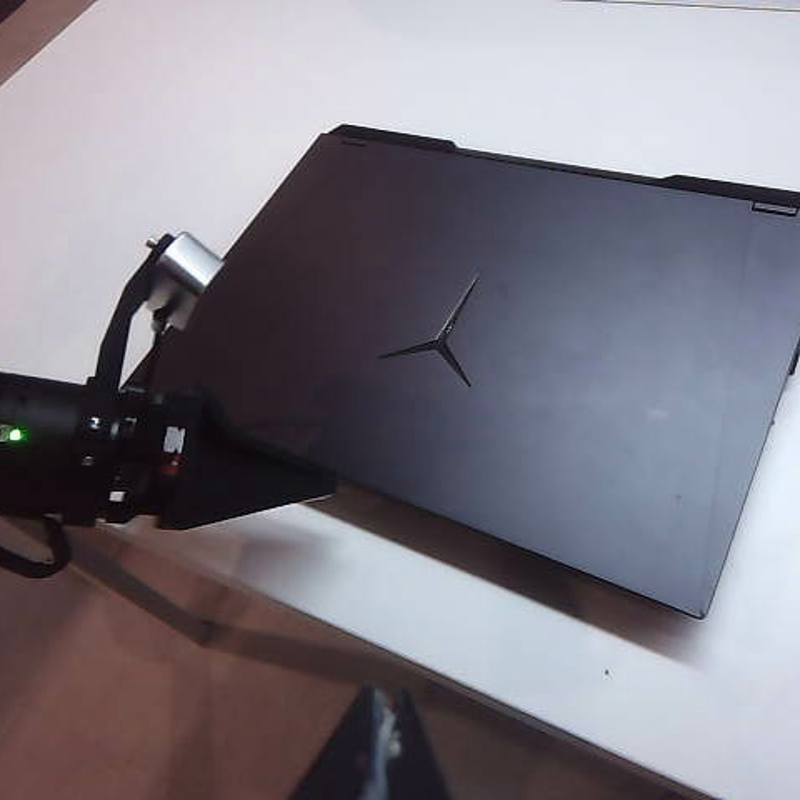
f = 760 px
Would a 10 centimeters advance of the TCP along its approach vector fall short of the laptop @ (x=540, y=375)? Write 1 for yes and 0 for no.
Answer:
1
Where is the laptop @ (x=540, y=375) left-right relative to the gripper fingers, and how far?
Answer:
Right 5.1 centimeters
